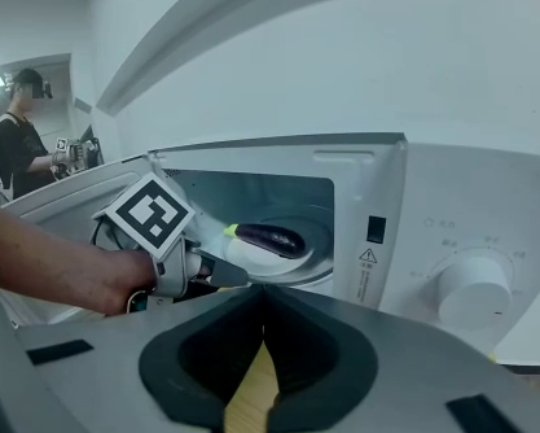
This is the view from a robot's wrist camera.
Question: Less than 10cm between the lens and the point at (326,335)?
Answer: yes

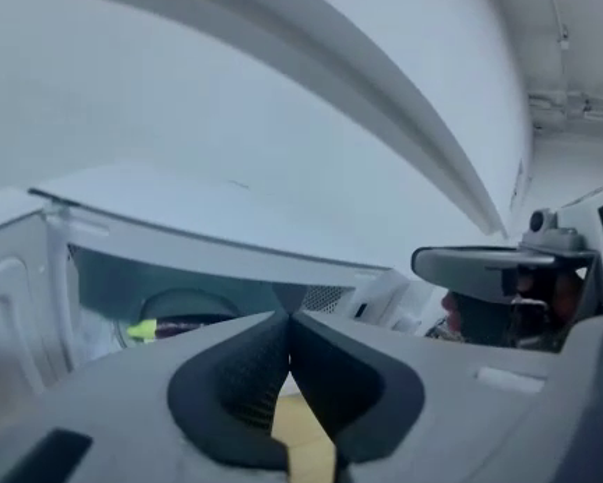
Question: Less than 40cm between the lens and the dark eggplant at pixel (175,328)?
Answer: yes

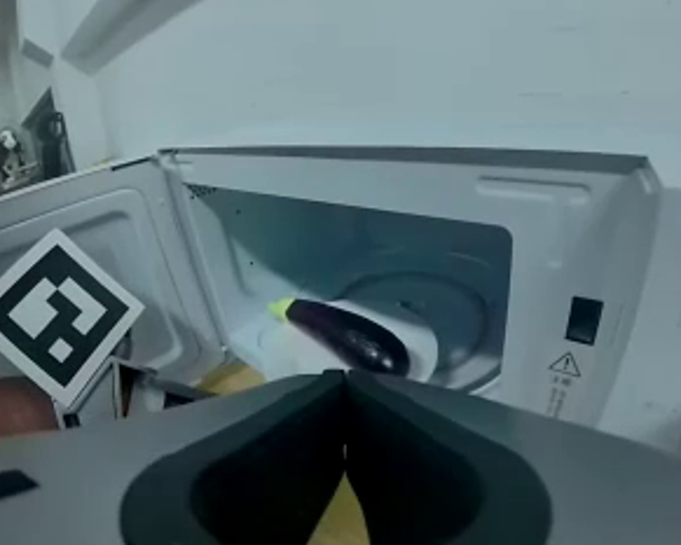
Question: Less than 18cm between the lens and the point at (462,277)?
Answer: no

